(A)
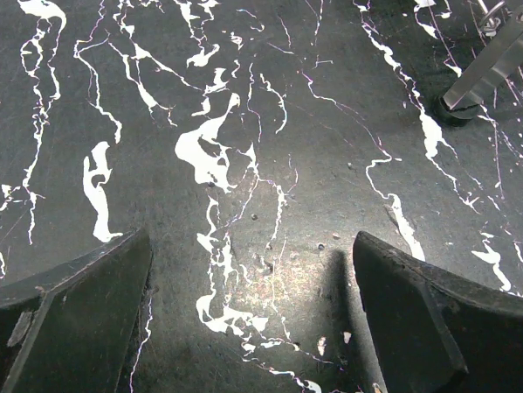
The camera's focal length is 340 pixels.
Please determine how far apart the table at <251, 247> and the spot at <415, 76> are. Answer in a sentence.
A string stretched from the table at <251, 247> to the spot at <415, 76> would measure 144 mm.

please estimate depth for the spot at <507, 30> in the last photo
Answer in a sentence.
The z-distance from the camera to the spot at <507, 30> in the last photo is 147 mm.

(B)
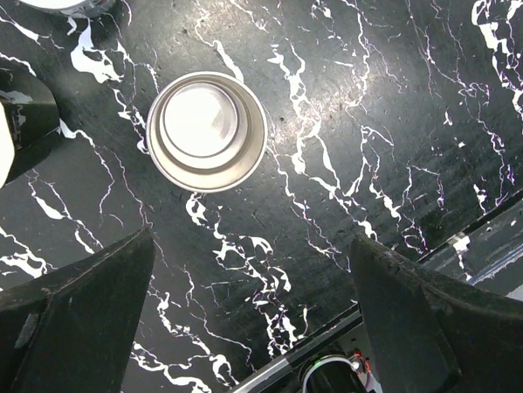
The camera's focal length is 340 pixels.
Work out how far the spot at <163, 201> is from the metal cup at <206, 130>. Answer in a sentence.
The estimated distance from the metal cup at <206, 130> to the spot at <163, 201> is 75 mm.

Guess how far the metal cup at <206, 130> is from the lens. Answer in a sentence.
Looking through the camera, the metal cup at <206, 130> is about 294 mm away.

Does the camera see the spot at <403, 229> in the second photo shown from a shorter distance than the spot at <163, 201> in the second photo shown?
nope

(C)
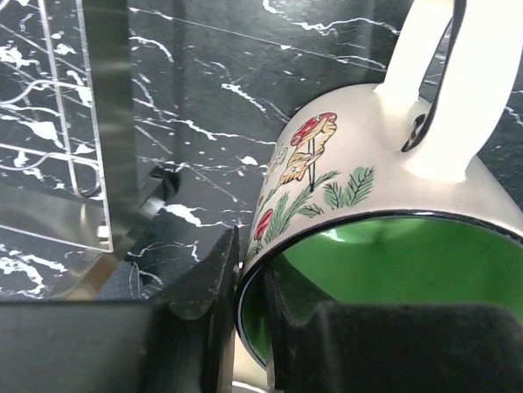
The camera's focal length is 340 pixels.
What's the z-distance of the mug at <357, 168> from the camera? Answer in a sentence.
The camera sees the mug at <357, 168> at a depth of 102 mm.

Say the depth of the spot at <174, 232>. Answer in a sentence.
The z-distance from the camera to the spot at <174, 232> is 259 mm.

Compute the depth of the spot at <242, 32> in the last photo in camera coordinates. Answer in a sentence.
From where the picture was taken, the spot at <242, 32> in the last photo is about 172 mm away.

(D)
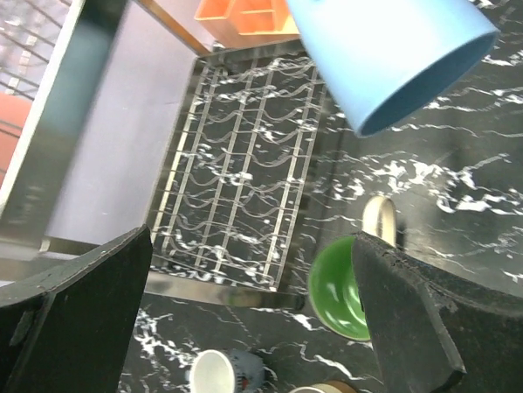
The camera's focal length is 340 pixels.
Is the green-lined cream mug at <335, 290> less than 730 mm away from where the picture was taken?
yep

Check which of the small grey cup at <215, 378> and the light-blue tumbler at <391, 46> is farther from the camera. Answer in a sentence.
Of the two, the small grey cup at <215, 378> and the light-blue tumbler at <391, 46>, the farther is the small grey cup.

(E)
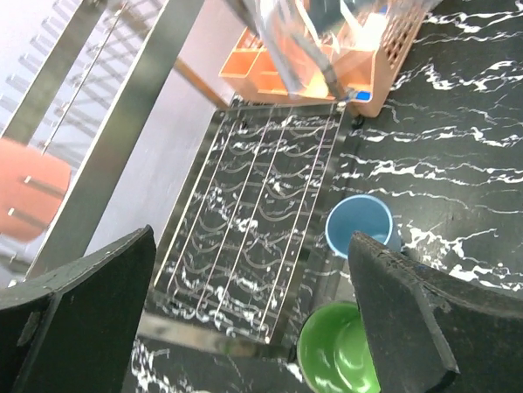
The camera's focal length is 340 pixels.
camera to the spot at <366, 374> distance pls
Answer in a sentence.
The spot at <366, 374> sits 422 mm from the camera.

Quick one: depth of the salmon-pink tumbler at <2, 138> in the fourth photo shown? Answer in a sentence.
Relative to the camera, the salmon-pink tumbler at <2, 138> in the fourth photo shown sits at a depth of 251 mm.

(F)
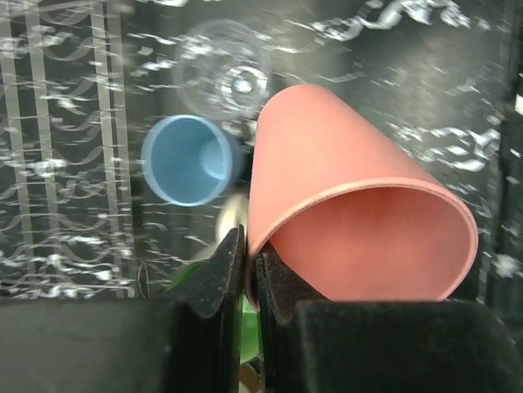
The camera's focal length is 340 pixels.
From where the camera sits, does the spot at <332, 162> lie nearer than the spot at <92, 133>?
yep

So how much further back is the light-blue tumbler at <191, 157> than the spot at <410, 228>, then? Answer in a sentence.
The offset in depth of the light-blue tumbler at <191, 157> relative to the spot at <410, 228> is 201 mm.

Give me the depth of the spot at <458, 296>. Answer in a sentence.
The spot at <458, 296> lies at roughly 365 mm from the camera.

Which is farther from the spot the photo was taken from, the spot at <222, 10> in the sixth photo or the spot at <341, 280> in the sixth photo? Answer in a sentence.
When the spot at <222, 10> in the sixth photo and the spot at <341, 280> in the sixth photo are compared by camera distance, the farther is the spot at <222, 10> in the sixth photo.

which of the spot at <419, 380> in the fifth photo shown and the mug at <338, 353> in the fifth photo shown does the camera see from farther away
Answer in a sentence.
As for the spot at <419, 380> in the fifth photo shown and the mug at <338, 353> in the fifth photo shown, the farther away is the mug at <338, 353> in the fifth photo shown.

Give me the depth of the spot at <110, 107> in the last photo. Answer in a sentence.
The spot at <110, 107> in the last photo appears at a camera distance of 415 mm.

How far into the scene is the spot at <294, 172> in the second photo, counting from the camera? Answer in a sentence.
As far as I can tell, the spot at <294, 172> in the second photo is 329 mm from the camera.

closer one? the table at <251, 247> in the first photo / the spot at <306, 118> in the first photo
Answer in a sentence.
Between the table at <251, 247> in the first photo and the spot at <306, 118> in the first photo, the lens is nearest to the table at <251, 247> in the first photo.

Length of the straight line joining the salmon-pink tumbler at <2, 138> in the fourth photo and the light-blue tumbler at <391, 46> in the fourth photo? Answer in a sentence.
The real-world distance between the salmon-pink tumbler at <2, 138> in the fourth photo and the light-blue tumbler at <391, 46> in the fourth photo is approximately 273 mm.

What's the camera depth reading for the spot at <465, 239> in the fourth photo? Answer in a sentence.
The spot at <465, 239> in the fourth photo lies at roughly 386 mm from the camera.

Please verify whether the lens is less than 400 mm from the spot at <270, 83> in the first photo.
yep

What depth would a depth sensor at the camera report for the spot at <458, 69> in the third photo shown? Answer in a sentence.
The estimated depth of the spot at <458, 69> in the third photo shown from the camera is 77 mm.

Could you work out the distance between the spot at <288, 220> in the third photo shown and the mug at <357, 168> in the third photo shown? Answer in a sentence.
In the real scene, the spot at <288, 220> in the third photo shown and the mug at <357, 168> in the third photo shown are separated by 26 mm, point to point.

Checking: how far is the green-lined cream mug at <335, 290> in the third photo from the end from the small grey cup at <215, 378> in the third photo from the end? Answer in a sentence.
The estimated distance from the small grey cup at <215, 378> in the third photo from the end to the green-lined cream mug at <335, 290> in the third photo from the end is 177 mm.

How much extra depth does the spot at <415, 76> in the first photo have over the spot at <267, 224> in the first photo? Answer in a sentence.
Subtracting the depth of the spot at <267, 224> in the first photo from that of the spot at <415, 76> in the first photo gives 43 mm.

